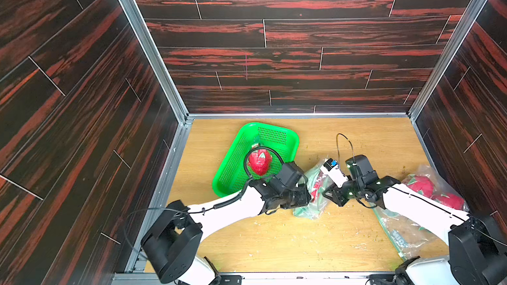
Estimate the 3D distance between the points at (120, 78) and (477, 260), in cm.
105.9
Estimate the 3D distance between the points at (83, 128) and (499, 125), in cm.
122.3
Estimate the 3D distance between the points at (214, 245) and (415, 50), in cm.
108.4
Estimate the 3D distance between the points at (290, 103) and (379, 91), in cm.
43.3
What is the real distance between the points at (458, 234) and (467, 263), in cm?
5.0
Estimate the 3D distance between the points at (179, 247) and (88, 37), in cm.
65.6
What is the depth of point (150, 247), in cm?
45.4
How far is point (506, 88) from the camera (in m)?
0.727
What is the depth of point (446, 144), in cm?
100.9
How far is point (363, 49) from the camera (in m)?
0.968
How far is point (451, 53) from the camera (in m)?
0.964
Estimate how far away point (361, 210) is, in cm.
91.8
